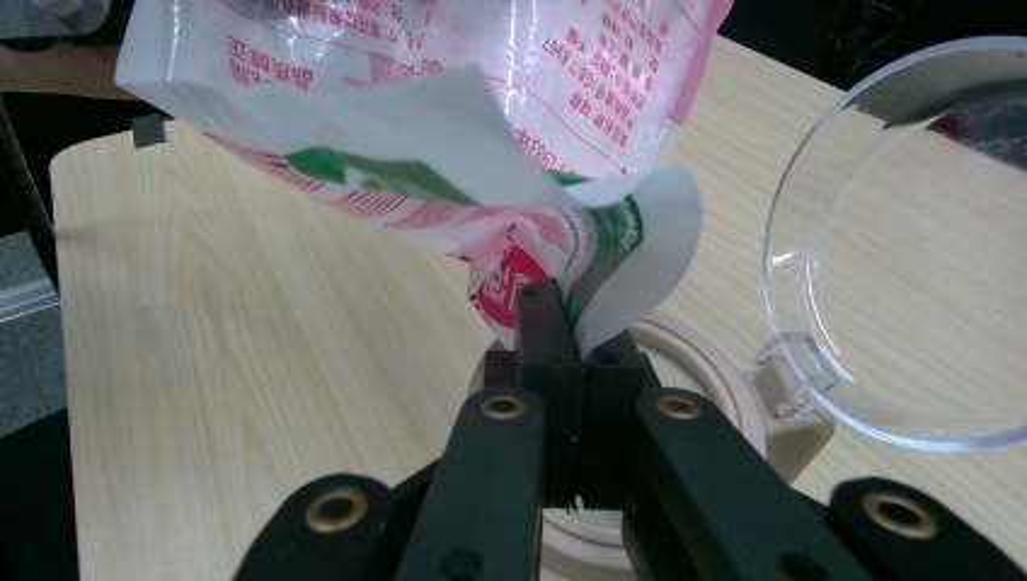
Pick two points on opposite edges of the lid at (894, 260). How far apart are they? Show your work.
Actual size ≈ 8.0 cm
Edge pixels: (894, 64), (894, 441)
Size in pixels = 441 − 64 = 377 px
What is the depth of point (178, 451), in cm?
23.0
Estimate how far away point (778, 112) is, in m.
0.436
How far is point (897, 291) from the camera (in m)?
0.298
